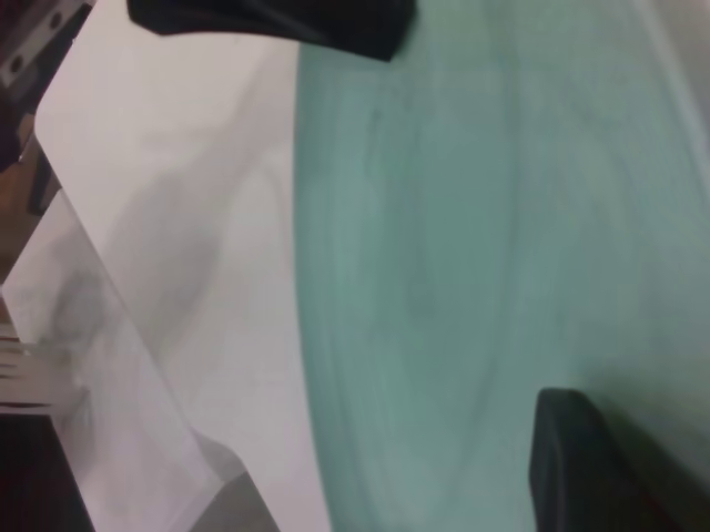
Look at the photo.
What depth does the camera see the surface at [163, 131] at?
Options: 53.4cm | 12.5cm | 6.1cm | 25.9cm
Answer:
53.4cm
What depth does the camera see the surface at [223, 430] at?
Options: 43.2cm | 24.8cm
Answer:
43.2cm
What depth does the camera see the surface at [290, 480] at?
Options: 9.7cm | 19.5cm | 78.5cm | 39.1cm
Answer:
39.1cm
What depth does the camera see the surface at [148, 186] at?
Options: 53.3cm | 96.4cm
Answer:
53.3cm
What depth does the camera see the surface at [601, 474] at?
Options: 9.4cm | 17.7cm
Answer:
9.4cm
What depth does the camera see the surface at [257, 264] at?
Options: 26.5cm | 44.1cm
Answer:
44.1cm
